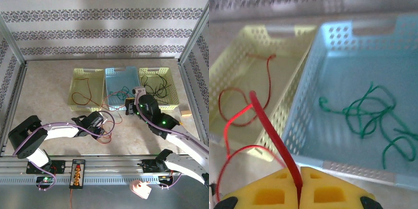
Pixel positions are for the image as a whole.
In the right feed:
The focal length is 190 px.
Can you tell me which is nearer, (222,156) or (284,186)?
(284,186)

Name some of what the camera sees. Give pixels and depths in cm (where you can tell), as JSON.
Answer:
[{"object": "green cable", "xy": [371, 116]}, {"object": "blue basket", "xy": [299, 104], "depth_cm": 30.6}]

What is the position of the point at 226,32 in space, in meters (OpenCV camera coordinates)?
(-0.307, -0.256, 0.635)

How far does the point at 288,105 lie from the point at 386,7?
40.0 centimetres

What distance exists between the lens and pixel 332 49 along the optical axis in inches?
17.13

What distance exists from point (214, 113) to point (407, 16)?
438mm

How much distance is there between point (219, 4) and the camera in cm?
64.6

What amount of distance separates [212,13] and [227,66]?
1.345 ft

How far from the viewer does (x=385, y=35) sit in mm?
378

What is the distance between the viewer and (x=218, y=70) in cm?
40.8

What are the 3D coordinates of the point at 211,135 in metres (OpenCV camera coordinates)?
(-0.163, 0.050, 0.285)

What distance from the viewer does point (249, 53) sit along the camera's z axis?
1.604 feet

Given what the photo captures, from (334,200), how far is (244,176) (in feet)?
0.980

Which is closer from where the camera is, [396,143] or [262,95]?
[396,143]

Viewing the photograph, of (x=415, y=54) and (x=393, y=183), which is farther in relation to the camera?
(x=415, y=54)

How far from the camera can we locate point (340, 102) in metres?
0.372

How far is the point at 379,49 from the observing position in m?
0.405

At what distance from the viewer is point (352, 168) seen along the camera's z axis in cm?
22.0
